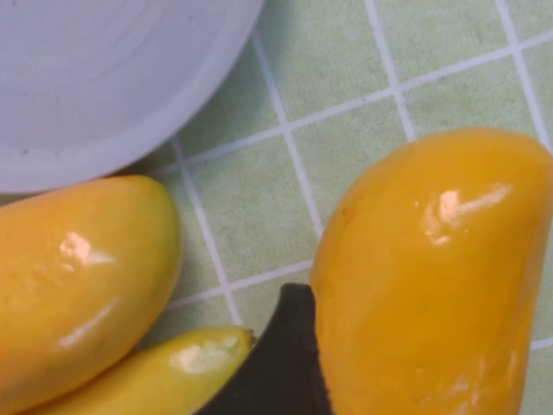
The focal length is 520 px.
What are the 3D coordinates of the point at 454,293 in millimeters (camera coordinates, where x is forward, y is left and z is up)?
(132, -45, -19)

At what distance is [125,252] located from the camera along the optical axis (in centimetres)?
15.6

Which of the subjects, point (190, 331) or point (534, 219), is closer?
point (534, 219)

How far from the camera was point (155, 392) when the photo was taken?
16.7cm

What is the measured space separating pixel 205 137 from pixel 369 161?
0.060 metres

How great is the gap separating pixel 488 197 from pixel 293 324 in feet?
0.230

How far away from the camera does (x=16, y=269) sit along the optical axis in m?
0.148

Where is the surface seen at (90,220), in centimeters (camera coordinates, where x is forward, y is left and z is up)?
(15.6, 5.4, 0.0)

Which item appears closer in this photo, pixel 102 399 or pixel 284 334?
pixel 284 334

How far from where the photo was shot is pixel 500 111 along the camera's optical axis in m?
0.177

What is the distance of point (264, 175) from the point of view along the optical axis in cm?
18.9

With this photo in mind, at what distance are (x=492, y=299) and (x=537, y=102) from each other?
0.259 ft

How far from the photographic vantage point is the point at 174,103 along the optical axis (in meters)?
0.175

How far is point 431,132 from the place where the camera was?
0.590ft

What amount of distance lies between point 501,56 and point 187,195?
118 mm

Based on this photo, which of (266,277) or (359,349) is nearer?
(359,349)

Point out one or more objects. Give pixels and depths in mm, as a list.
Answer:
- banana (165, 376): 169 mm

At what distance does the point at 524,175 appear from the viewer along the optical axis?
0.136m
